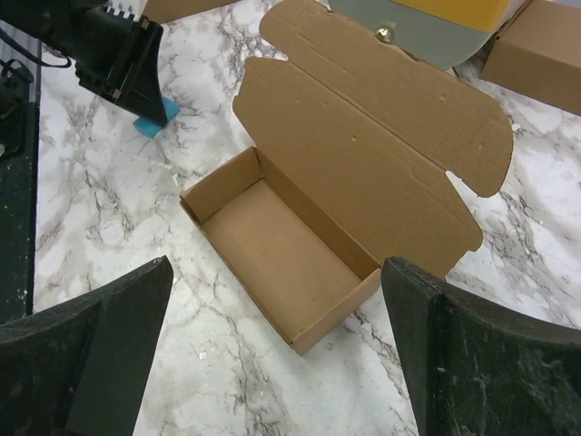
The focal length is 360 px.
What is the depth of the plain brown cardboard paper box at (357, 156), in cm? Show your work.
True size ~ 23.7 cm
Edges: (268, 319), (411, 59)
Apparent size = sqrt((411 - 268)**2 + (319 - 59)**2) = 297 px
Depth = focal length * true size / apparent size = 360 * 23.7 / 297 = 28.7 cm
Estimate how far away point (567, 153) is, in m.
0.370
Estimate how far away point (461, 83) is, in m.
0.220
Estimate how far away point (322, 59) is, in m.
0.289
